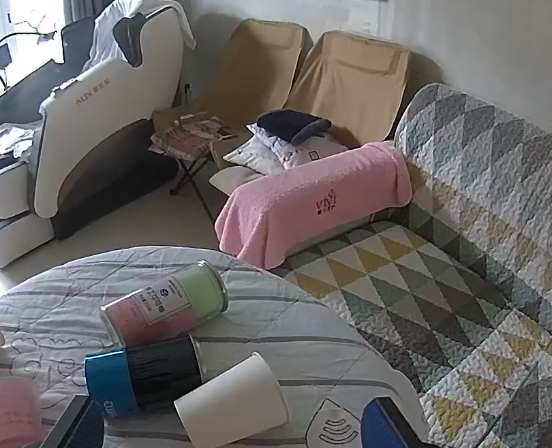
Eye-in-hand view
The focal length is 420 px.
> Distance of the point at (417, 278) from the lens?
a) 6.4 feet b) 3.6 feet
b
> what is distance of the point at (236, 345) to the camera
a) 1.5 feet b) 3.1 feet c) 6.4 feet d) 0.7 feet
a
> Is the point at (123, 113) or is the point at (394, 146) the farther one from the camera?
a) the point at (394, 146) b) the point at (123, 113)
b
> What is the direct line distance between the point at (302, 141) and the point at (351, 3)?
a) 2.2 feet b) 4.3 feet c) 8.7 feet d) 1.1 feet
a
